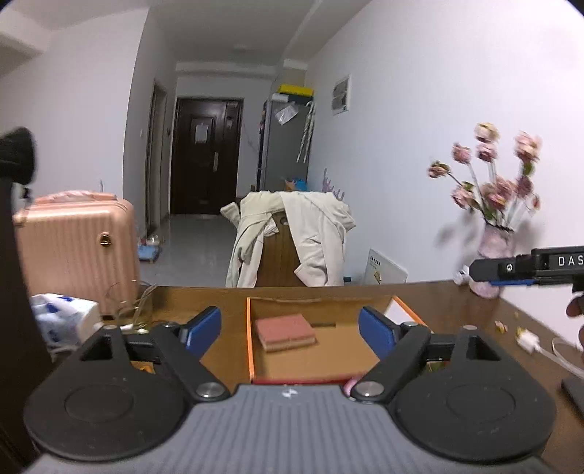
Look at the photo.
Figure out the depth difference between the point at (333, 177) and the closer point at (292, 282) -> ~4 ft
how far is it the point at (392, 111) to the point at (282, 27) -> ~7 ft
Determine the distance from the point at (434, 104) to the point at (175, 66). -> ~14 ft
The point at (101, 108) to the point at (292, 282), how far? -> ~8 ft
